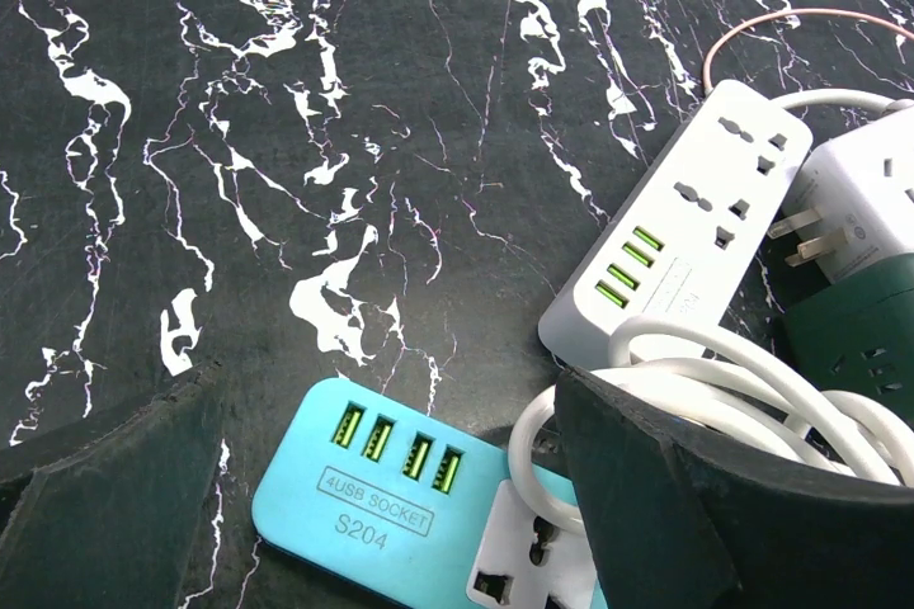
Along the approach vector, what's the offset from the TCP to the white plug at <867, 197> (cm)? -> 8.1 centimeters ahead.
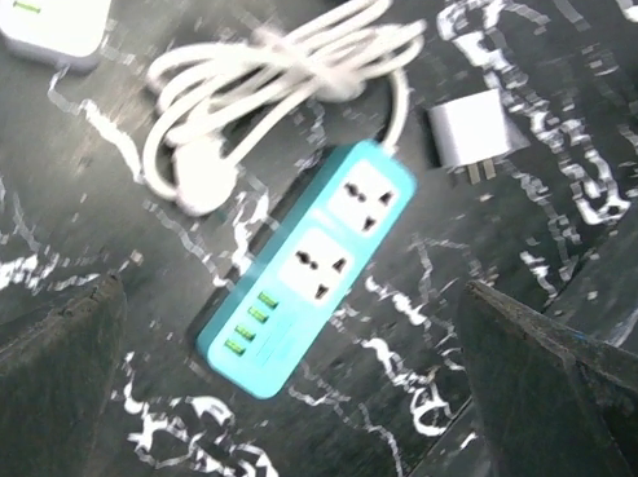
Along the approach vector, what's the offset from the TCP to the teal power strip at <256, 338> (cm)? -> 6.8 centimeters ahead.
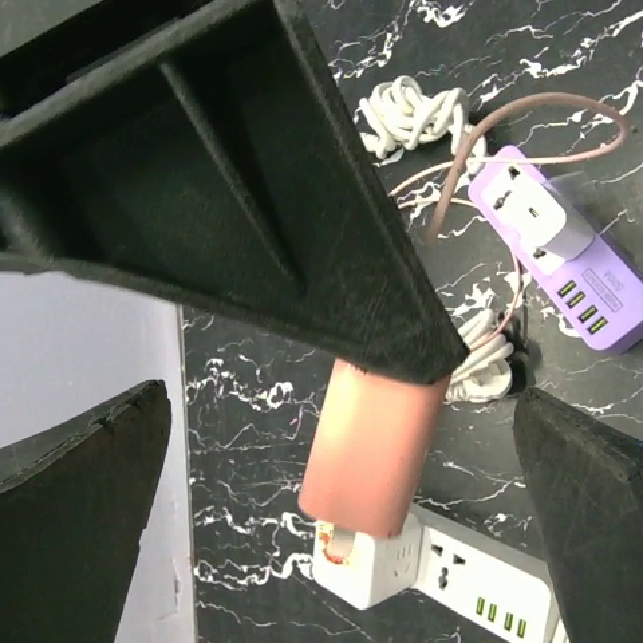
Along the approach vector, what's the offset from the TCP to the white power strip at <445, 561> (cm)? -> 5.5 centimeters ahead.
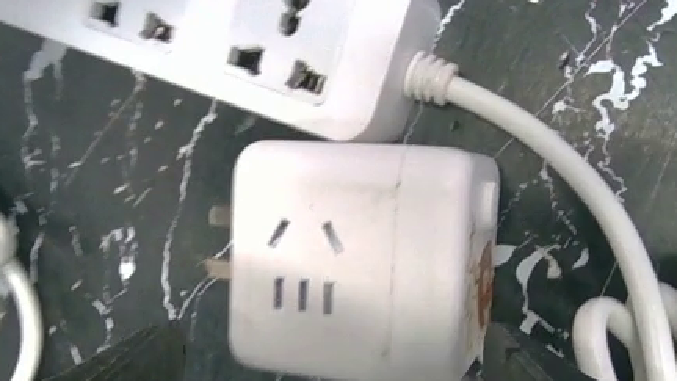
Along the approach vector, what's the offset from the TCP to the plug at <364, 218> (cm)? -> 2.5 centimeters ahead.
